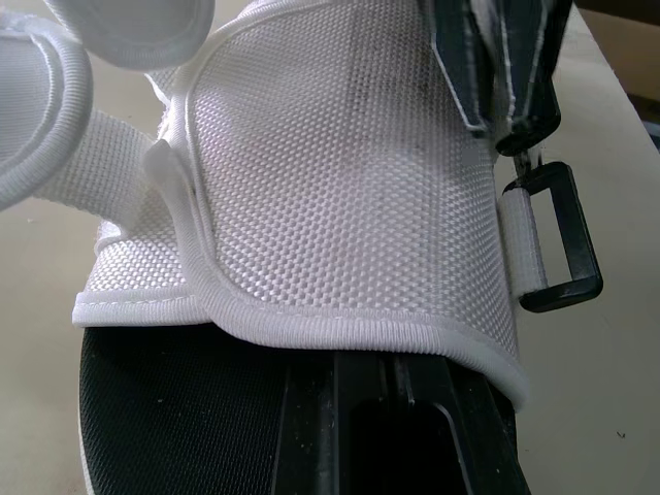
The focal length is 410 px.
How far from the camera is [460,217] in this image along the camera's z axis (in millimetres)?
75

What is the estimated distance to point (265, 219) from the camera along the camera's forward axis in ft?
0.233

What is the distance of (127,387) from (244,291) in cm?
3.9

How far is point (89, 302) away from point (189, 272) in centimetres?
3.1

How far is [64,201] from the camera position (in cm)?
7.3

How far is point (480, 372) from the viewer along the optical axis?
0.065 m

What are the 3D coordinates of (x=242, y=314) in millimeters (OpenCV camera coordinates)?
(-14, 11, 65)

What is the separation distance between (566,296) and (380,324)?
5.6 centimetres

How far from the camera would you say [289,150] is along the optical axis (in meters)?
0.079

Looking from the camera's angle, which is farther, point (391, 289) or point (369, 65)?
point (369, 65)

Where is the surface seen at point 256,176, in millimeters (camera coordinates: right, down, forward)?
(-14, -14, 78)

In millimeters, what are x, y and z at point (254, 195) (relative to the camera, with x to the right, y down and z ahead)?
(-14, -10, 75)

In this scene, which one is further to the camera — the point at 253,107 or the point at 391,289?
the point at 253,107

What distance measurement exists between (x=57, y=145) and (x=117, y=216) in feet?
0.056

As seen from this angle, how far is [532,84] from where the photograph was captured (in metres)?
0.071

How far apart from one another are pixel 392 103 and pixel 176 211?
47 mm

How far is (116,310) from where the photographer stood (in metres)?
0.082

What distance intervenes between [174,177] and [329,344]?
4.8 cm

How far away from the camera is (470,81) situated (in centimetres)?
7.6

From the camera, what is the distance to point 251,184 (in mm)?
77
